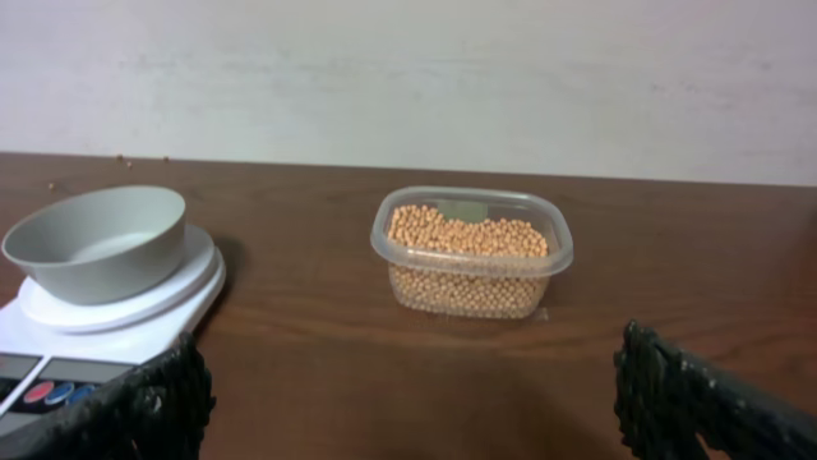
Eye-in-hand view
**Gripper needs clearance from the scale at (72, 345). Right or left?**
right

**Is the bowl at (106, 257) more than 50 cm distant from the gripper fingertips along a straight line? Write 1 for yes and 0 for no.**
0

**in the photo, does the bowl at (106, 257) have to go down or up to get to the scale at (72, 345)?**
down

